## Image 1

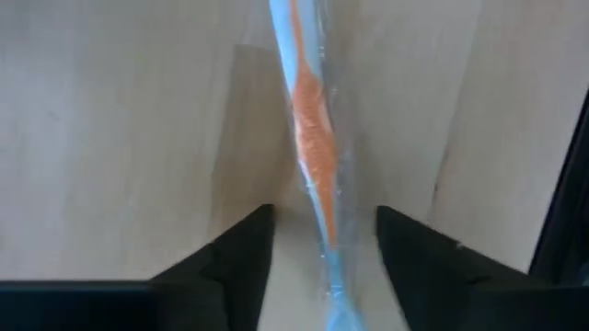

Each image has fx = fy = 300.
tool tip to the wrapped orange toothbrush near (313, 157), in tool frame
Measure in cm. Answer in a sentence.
To land the fingertips on the wrapped orange toothbrush near (313, 157), translate the gripper 0.5 cm to the left, 2.7 cm up and 0.9 cm back.
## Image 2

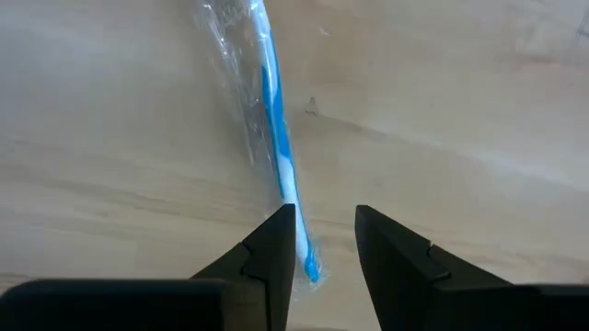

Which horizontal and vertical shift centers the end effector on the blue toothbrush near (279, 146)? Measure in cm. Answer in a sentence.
The gripper is lined up with the blue toothbrush near (279, 146) once it moves 1.8 cm to the left and 1.8 cm up.
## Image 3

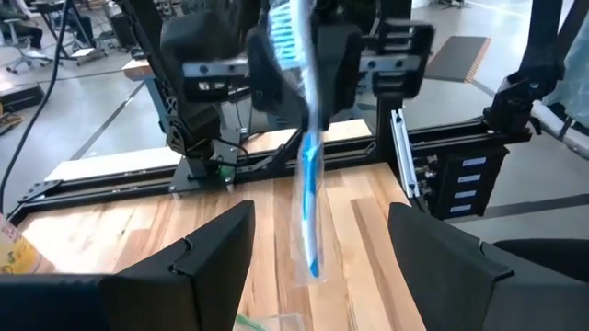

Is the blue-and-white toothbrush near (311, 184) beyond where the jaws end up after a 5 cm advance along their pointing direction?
Yes.
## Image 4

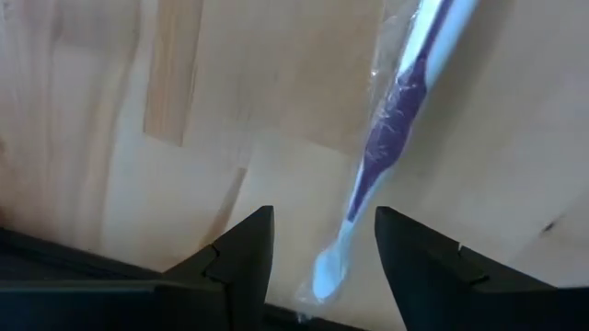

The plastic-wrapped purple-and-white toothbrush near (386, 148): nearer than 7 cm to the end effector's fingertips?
Yes.
